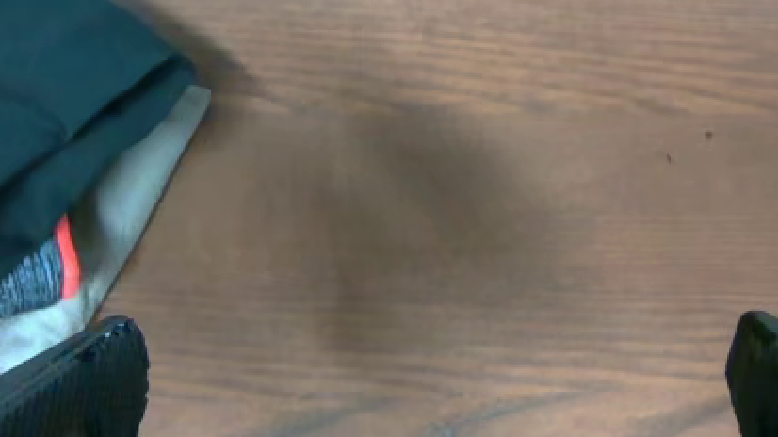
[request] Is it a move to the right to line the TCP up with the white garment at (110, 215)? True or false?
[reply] False.
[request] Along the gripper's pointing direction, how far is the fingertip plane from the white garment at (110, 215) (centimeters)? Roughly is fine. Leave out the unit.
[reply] 21
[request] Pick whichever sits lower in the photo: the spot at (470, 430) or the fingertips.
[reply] The spot at (470, 430).
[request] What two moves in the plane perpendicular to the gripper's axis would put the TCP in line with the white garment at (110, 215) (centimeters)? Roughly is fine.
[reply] left: 18, down: 12
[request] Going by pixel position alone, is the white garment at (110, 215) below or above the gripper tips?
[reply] Above.
